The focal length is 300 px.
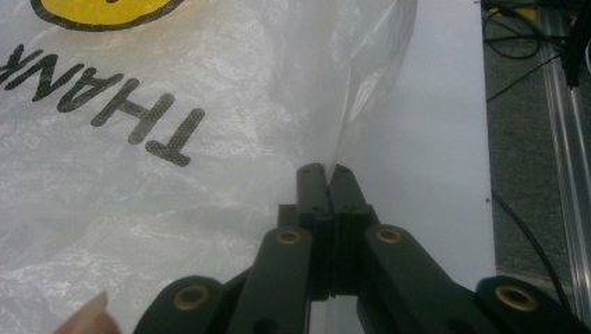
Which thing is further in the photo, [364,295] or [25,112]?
[25,112]

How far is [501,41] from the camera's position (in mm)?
1065

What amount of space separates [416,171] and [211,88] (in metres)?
0.12

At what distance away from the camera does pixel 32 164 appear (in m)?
0.15

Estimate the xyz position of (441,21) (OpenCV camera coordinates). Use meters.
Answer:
(0.086, -0.086, 0.178)

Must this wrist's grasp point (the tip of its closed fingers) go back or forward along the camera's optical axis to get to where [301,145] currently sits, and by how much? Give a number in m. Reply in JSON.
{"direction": "forward", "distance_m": 0.029}

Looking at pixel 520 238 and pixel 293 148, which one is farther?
pixel 520 238

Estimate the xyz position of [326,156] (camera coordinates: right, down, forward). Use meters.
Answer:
(0.013, -0.004, 0.128)

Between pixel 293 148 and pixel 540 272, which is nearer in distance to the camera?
pixel 293 148

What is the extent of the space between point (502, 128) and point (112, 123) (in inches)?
42.39

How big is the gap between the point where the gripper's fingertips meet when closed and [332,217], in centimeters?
3.4

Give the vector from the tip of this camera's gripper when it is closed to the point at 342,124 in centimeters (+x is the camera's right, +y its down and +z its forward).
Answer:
(1.2, -2.5, 2.1)

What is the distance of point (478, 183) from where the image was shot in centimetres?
13.8

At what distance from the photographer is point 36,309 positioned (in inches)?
4.14

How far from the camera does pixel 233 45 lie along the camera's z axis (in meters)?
0.18

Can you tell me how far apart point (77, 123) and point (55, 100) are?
2.2 centimetres

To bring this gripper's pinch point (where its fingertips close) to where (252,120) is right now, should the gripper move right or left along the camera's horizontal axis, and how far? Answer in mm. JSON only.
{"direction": "left", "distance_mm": 31}

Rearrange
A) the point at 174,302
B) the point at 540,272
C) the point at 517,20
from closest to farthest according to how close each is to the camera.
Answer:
1. the point at 174,302
2. the point at 540,272
3. the point at 517,20

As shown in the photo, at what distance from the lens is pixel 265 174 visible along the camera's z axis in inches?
5.37

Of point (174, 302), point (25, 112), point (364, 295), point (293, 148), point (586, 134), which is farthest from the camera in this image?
point (586, 134)

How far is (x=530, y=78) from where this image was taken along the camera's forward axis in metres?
1.00

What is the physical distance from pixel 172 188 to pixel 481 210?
138mm

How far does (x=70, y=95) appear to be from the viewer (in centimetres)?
16.9

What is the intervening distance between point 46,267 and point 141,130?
2.86 inches

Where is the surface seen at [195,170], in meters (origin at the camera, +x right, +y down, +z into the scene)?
(-0.046, 0.002, 0.140)

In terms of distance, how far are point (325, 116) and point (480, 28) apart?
0.373 feet

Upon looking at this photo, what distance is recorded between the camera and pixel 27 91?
170 mm
